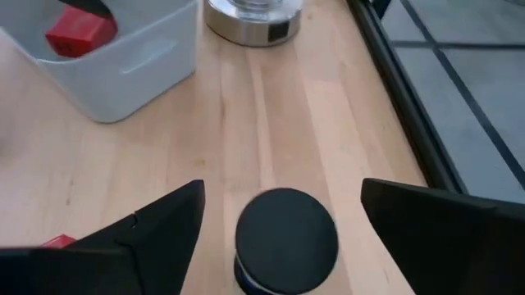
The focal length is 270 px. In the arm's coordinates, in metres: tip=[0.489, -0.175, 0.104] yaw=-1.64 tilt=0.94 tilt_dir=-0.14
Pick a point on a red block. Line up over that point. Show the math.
Red block: at (79, 32)
Where the gripper would land: (279, 209)
Error right in the picture ≈ -0.189 m
Error up in the picture ≈ 0.200 m
Picture right, in the arm's axes = (cos(yaw), sin(yaw)) = (cos(-1.64), sin(-1.64)) = (-0.069, -0.998)
Picture up, in the arm's axes = (-sin(yaw), cos(yaw)) = (0.998, -0.069)
Move = error right × picture right + error up × picture up = -0.189 × (-0.069, -0.998) + 0.200 × (0.998, -0.069) = (0.213, 0.175) m
Target = tip + move = (0.489, -0.175) + (0.213, 0.175) = (0.702, 0.000) m
Length of the move = √(0.213² + 0.175²) = 0.276 m
Lined up before the move (within 0.02 m)? 0.276 ≥ 0.02, so no
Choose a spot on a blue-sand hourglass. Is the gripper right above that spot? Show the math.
Blue-sand hourglass: at (286, 240)
Where the gripper would land: (279, 209)
Error right in the picture ≈ 0.002 m
Error up in the picture ≈ -0.014 m
Picture right, in the arm's axes = (cos(yaw), sin(yaw)) = (cos(-1.64), sin(-1.64)) = (-0.069, -0.998)
Picture up, in the arm's axes = (-sin(yaw), cos(yaw)) = (0.998, -0.069)
Move = error right × picture right + error up × picture up = 0.002 × (-0.069, -0.998) + (-0.014) × (0.998, -0.069) = (-0.014, -0.001) m
Target = tip + move = (0.489, -0.175) + (-0.014, -0.001) = (0.475, -0.176) m
Length of the move = √((-0.014)² + (-0.001)²) = 0.014 m
Lined up (within 0.02 m)? 0.014 < 0.02, so yes
